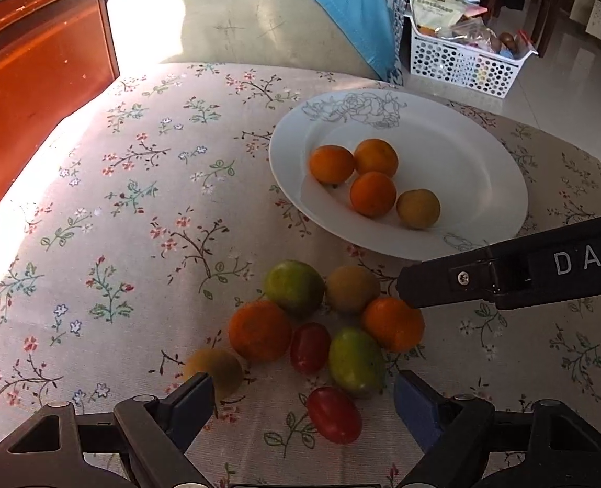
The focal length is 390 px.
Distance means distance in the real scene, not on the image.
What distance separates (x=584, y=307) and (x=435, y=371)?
135 mm

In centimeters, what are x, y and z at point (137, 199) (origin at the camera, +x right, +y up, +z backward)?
(-12.3, 3.6, -27.7)

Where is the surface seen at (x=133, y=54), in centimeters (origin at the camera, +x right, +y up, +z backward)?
(-20.5, 24.0, -41.3)

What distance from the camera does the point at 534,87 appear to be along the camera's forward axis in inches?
53.24

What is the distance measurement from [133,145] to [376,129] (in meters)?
0.212

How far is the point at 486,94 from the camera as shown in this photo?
1157 millimetres

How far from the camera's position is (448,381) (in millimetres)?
188

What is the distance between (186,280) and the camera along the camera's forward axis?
22.7 centimetres

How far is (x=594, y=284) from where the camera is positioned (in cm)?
7.9

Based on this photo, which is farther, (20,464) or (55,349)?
(55,349)

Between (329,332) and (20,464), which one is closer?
(20,464)

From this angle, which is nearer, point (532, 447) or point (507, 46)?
point (532, 447)

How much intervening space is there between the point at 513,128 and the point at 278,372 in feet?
1.134

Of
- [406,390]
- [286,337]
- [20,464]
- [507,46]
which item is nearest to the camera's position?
[20,464]

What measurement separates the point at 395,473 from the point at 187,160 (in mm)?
264

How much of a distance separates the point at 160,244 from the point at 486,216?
22.7 cm

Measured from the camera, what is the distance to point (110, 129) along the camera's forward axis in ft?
1.089

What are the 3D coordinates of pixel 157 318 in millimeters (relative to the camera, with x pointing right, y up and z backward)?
(-83, -42, -211)

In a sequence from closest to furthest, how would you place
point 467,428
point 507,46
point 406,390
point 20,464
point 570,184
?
point 20,464 → point 467,428 → point 406,390 → point 570,184 → point 507,46

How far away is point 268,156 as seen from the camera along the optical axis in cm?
27.9

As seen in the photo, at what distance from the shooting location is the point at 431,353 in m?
0.199

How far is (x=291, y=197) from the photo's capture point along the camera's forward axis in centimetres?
25.2

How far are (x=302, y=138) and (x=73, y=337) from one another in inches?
8.55
